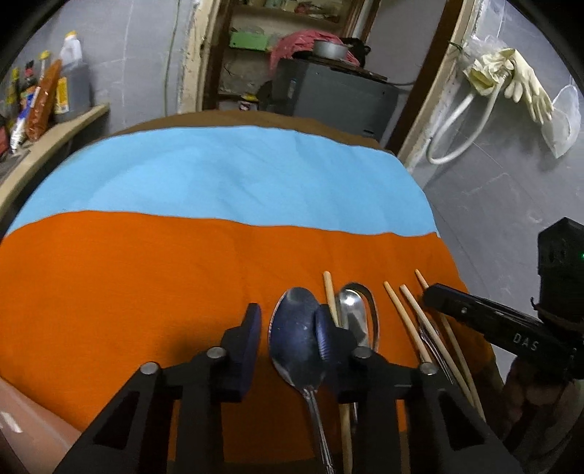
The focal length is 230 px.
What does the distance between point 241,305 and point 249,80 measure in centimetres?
181.7

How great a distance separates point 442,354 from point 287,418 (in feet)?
0.408

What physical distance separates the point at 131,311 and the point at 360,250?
0.166 metres

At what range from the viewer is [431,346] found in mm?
135

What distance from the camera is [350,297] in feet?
0.443

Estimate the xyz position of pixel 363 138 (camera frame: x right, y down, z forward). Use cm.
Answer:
(11.8, -18.3, 30.7)

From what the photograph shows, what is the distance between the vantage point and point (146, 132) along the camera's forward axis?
0.199 metres

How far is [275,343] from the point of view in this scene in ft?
0.363

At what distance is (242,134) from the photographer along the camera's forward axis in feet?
0.730

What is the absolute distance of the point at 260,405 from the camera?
0.092m

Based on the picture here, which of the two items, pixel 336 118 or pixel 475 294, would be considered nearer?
pixel 475 294

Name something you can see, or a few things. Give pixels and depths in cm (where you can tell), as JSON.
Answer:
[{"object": "fork", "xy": [433, 346], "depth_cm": 13.5}, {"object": "orange cloth", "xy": [128, 292], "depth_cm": 10.4}, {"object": "large metal spoon", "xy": [296, 339], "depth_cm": 11.2}, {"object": "hose", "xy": [493, 100]}, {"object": "blue cloth", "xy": [226, 175], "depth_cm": 18.1}, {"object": "grey cabinet", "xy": [329, 95], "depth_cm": 75.2}]

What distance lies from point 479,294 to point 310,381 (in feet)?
2.302

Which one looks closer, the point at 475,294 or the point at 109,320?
the point at 109,320

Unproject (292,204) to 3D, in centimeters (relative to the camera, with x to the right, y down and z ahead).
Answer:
(0.3, -4.1, 18.2)

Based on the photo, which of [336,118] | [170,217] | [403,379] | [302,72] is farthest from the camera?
[336,118]

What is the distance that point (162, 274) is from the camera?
4.63 inches

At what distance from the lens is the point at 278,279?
5.47 inches
